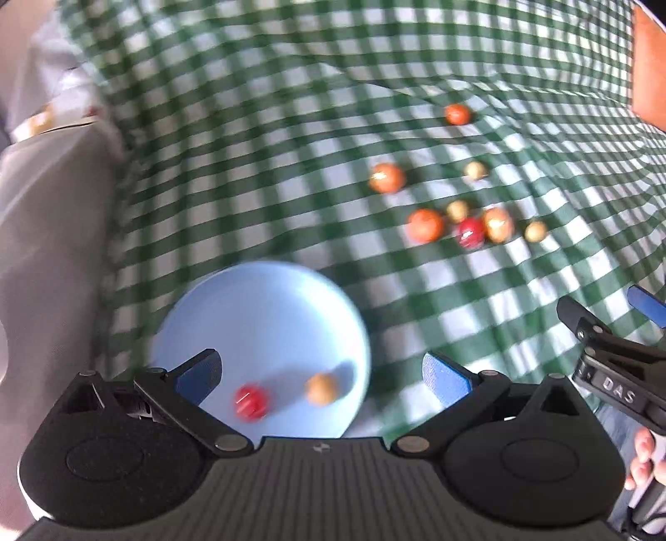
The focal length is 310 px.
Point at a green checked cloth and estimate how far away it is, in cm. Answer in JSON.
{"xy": [257, 115], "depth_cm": 45.1}
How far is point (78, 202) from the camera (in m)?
0.280
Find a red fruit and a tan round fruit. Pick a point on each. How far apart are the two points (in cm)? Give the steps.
Red fruit: at (250, 399), depth ≈ 23.5 cm
Tan round fruit: at (322, 391), depth ≈ 24.0 cm
Offset across the image ≈ 5.9 cm
Depth offset = 24.0 − 23.5 = 0.5 cm
Distance = √(offset across the image² + depth offset²) = √(5.9² + 0.5²) = 5.9 cm
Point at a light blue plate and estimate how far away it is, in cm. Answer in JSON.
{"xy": [278, 323], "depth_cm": 28.8}
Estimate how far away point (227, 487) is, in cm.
4.5
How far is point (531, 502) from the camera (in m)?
0.035
